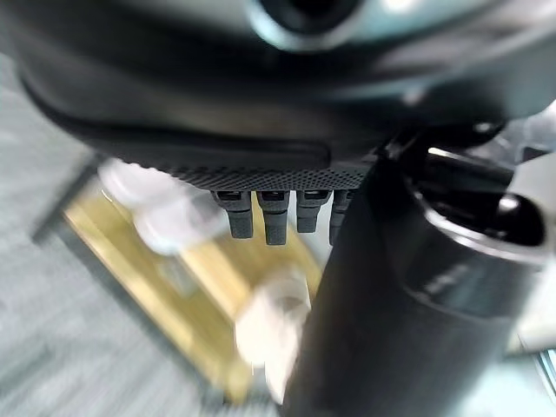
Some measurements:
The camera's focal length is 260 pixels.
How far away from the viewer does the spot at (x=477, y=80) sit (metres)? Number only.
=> 0.047
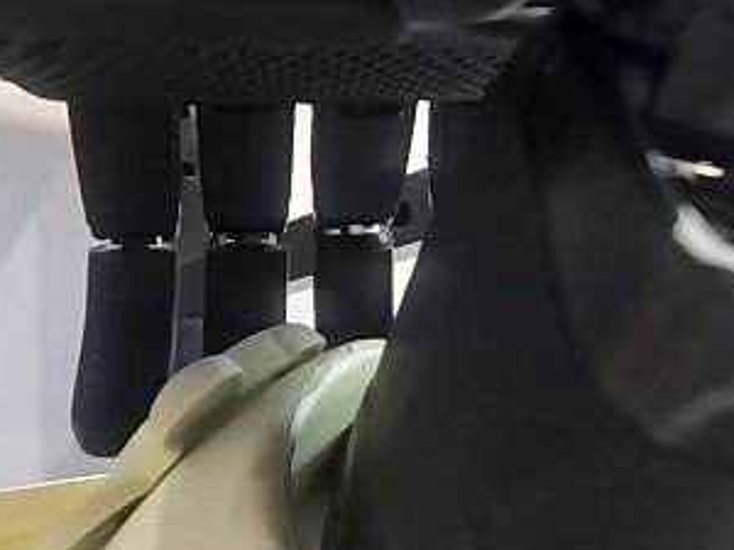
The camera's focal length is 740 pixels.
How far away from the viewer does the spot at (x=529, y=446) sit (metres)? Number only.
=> 0.067
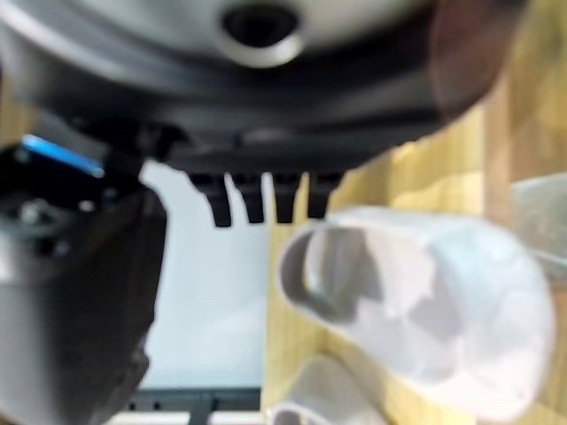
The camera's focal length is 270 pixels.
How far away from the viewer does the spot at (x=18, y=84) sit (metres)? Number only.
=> 0.047
